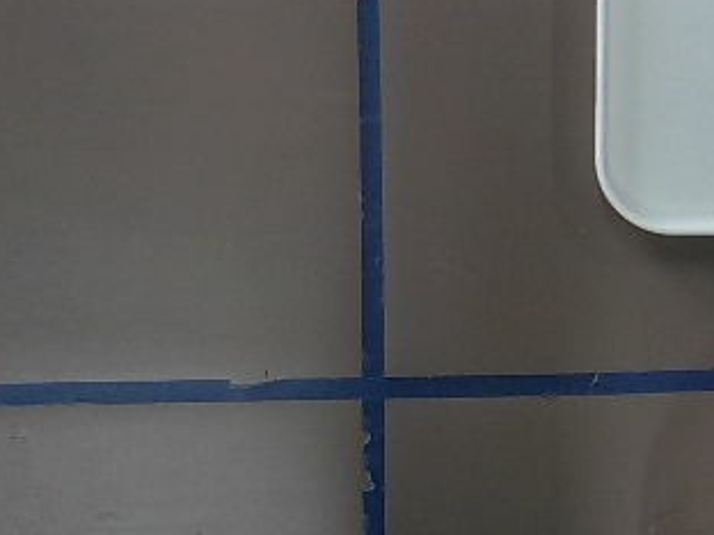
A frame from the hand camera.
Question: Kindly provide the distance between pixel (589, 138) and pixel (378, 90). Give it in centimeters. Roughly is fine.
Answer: 10 centimeters.

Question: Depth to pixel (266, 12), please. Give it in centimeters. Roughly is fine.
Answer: 48 centimeters.

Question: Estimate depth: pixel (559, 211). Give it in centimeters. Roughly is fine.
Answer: 48 centimeters.

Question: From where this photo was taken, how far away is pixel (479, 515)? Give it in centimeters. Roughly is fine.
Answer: 48 centimeters.

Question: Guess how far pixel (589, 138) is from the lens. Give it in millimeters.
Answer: 481 millimeters.

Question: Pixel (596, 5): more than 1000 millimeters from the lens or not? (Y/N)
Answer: N.

